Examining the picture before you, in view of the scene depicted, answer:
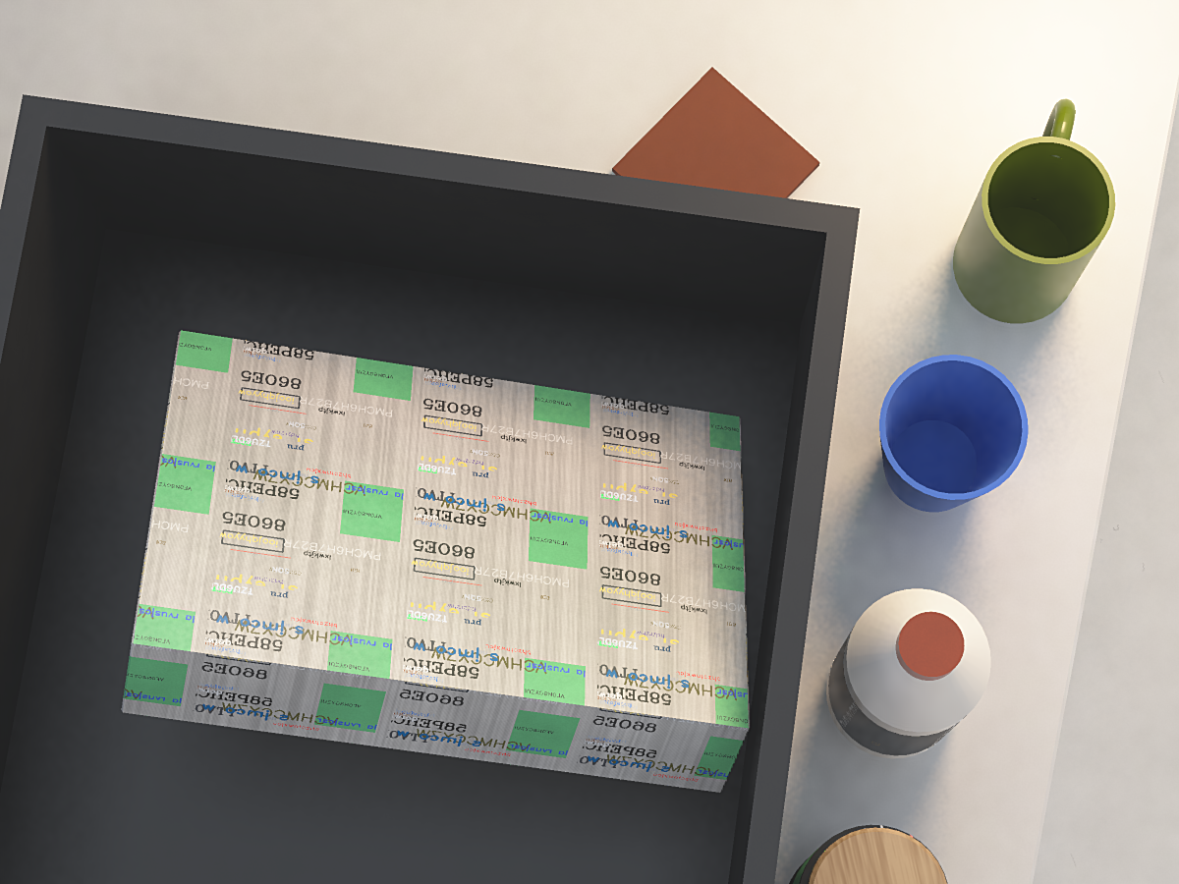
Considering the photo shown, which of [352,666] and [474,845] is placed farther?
[474,845]

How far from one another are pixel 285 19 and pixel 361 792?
421 mm

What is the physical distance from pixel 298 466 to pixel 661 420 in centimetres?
19.0

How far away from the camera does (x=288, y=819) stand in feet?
4.661

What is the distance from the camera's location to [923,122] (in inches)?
59.23

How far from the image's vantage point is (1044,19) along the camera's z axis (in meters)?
1.517

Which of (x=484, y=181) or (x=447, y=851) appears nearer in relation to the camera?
(x=484, y=181)

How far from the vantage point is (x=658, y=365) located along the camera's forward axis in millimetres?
1472

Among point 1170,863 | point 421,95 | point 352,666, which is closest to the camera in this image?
point 352,666

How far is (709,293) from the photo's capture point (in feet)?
4.736

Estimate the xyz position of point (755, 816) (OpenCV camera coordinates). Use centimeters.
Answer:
(7.4, 16.8, 125.5)

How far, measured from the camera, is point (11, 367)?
1.323 m

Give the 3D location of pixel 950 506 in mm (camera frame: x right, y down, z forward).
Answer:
(183, 33, 1417)

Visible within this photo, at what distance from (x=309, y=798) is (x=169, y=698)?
0.164 meters

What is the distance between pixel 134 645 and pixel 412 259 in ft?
0.994

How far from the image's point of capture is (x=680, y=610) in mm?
1328

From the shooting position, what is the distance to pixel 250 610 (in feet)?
4.182
